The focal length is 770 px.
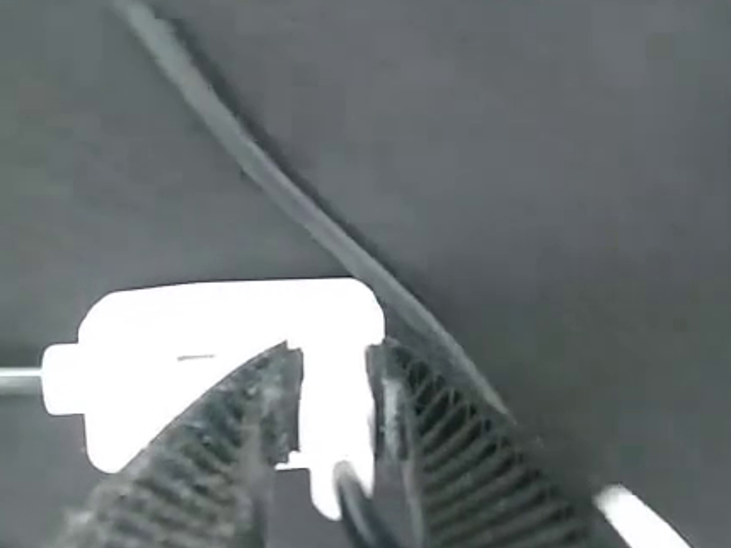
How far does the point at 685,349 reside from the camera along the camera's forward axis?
158 millimetres

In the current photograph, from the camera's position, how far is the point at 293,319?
0.14 m

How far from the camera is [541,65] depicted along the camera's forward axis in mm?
136

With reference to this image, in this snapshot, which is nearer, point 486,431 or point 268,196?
point 486,431

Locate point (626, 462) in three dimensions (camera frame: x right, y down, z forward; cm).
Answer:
(5.6, 4.0, 16.4)

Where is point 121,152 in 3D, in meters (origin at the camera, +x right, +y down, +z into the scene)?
(-0.041, -0.021, 0.132)

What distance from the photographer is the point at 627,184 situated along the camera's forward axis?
0.14 meters

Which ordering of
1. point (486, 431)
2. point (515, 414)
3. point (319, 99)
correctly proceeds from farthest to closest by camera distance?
point (515, 414) → point (319, 99) → point (486, 431)

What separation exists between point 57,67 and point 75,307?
0.135ft

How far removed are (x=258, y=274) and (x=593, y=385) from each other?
0.236 ft

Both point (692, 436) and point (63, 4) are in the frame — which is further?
point (692, 436)

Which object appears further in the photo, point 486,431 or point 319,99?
point 319,99

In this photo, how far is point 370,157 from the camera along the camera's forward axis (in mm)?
138

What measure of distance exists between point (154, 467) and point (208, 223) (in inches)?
1.98

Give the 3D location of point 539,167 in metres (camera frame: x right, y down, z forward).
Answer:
(0.032, -0.020, 0.142)

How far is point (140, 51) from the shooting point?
0.13 meters

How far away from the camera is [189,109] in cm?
13.1

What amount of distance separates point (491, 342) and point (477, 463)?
5.3 centimetres

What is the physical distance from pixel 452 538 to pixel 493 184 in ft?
0.23

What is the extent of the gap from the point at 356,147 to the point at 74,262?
0.175 ft

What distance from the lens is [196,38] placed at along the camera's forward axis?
0.13 meters

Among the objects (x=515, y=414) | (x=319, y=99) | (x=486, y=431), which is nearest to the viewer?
(x=486, y=431)

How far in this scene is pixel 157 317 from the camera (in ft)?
0.45
